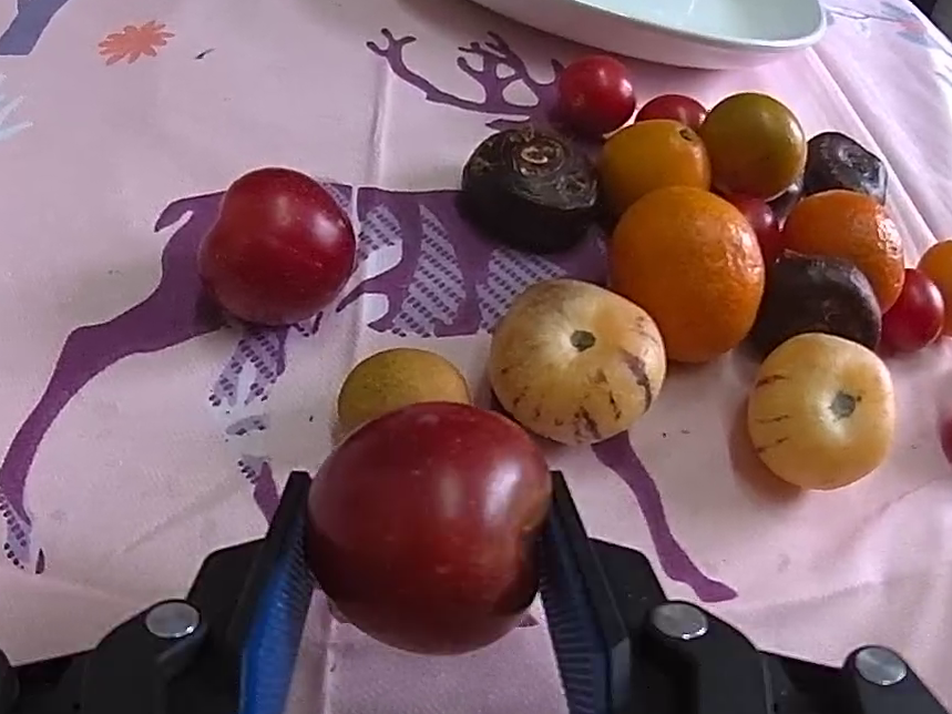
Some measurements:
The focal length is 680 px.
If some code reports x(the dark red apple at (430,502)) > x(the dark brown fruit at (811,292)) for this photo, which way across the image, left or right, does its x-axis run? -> left
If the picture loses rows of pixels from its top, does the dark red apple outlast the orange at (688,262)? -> yes
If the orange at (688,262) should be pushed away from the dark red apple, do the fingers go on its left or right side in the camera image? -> left
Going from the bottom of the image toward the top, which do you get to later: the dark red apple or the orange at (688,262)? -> the orange
